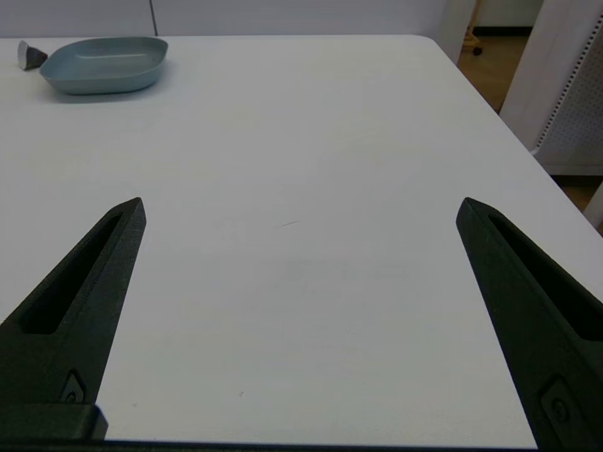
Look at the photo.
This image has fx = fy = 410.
From the camera, how far is the spot at pixel x=419, y=41 (mm)? Number only.
Answer:
606
what depth is the spot at pixel x=429, y=246 at
[mm] Number only.
Answer:
331
Does the camera see the spot at pixel x=75, y=118 at a greater distance than the spot at pixel x=265, y=88?
Answer:
no
From this vantage point, how far off is the spot at pixel x=25, y=120 (mm)? Number only.
Answer:
415
Work out how far the spot at pixel x=350, y=435 is from the camera's viewpoint. [mm] Number only.
Answer:
234
